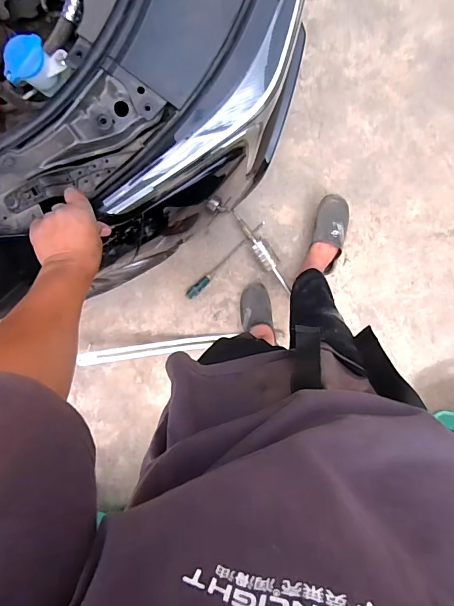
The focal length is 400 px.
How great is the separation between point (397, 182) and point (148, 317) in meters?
0.985

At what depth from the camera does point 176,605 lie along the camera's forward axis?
0.507ft

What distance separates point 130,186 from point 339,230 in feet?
2.725

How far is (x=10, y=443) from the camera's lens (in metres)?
0.237

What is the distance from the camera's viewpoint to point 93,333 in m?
1.440

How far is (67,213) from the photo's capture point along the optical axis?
20.17 inches

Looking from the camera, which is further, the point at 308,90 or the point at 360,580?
the point at 308,90

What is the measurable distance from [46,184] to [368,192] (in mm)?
1084

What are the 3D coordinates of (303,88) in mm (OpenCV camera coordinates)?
(251, -705, 1300)

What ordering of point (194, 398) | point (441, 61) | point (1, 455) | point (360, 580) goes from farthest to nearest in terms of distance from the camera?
point (441, 61) > point (194, 398) > point (1, 455) > point (360, 580)

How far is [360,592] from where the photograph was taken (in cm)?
16.7

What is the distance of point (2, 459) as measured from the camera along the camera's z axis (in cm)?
22.5

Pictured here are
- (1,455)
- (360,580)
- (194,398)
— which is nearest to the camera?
(360,580)

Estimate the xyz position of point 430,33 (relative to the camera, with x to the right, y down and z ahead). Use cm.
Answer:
(65.6, -87.2, 127.7)

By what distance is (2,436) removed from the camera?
0.239 m

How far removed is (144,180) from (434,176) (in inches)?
44.44

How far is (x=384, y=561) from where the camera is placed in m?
0.190

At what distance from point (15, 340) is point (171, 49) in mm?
455

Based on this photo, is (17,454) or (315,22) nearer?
(17,454)

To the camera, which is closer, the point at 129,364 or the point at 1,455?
the point at 1,455

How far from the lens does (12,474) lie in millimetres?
220

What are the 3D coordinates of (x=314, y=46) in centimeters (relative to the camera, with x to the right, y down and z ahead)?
(28.5, -83.7, 128.8)

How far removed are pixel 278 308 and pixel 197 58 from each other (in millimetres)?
935
